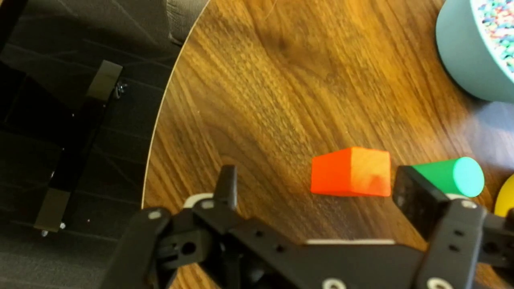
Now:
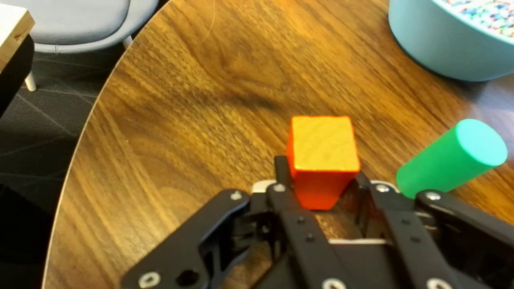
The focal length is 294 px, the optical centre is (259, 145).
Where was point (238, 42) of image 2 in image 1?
[298, 23]
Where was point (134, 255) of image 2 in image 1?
hidden
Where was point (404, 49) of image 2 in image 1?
[440, 55]
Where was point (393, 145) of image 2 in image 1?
[402, 147]
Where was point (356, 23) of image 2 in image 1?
[407, 17]
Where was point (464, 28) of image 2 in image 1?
[497, 71]
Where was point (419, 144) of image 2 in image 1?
[422, 150]
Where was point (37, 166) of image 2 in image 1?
[36, 43]
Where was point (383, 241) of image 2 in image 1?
on the gripper
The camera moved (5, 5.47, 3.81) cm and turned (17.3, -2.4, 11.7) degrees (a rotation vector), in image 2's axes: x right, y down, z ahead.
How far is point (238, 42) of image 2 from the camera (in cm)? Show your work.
Match in image 1: (298, 23)
Lens distortion: small
With the camera's turn undone = (298, 23) rotated by (-17.3, 2.4, -11.7) degrees = (292, 111)
Parallax in y = 111 - 42 = 69 px
Pixels from centre = 111 - 145 = -34 px
Depth = (focal length * move down - pixels from centre * move ahead) / parallax = (294 * 5.47 - (-34) * 3.81) / 69 = (1608.18 - (-129.54)) / 69 = 1737.72 / 69 = 25.2 cm
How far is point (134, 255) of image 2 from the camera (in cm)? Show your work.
Match in image 1: hidden, so can't triangulate
Depth ~ 15.8 cm
